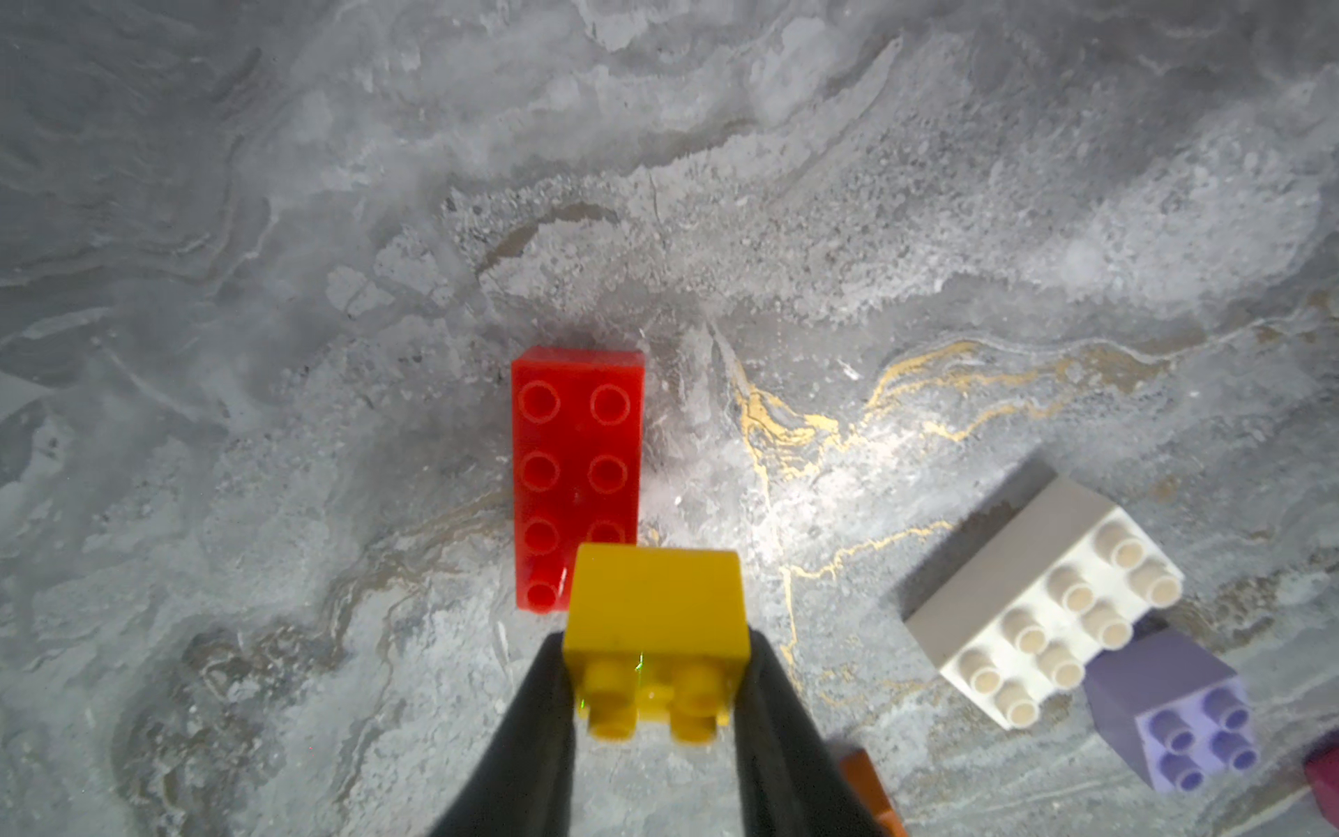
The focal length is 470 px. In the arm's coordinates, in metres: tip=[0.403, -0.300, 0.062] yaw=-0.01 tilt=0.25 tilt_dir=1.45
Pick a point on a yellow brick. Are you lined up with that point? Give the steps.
Yellow brick: pixel (657, 626)
Going straight down, the gripper lands at: (659, 661)
Error right in the image: about -0.001 m
Error up in the image: about 0.015 m
Image right, in the arm's axes = (cos(yaw), sin(yaw)) = (cos(-0.01), sin(-0.01)) = (1.000, -0.010)
Image up, in the arm's axes = (-sin(yaw), cos(yaw)) = (0.010, 1.000)
Move = error right * image right + error up * image up = -0.001 * (1.000, -0.010) + 0.015 * (0.010, 1.000) = (-0.001, 0.015) m
New position = tip + move = (0.403, -0.300) + (-0.001, 0.015) = (0.402, -0.285) m
Length of the move = sqrt((-0.001)^2 + 0.015^2) = 0.015 m
Lined up (within 0.02 m)? 0.015 < 0.02, so yes
